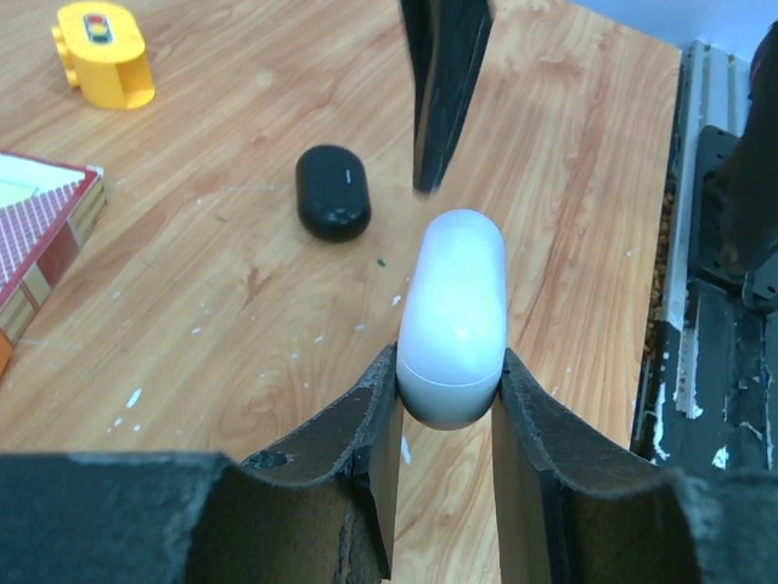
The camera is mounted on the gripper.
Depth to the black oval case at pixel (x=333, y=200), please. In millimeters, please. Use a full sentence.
The depth of the black oval case at pixel (x=333, y=200) is 277mm.
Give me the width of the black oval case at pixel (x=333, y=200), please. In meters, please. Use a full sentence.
A grasp on the black oval case at pixel (x=333, y=200) requires a jaw opening of about 0.037m.
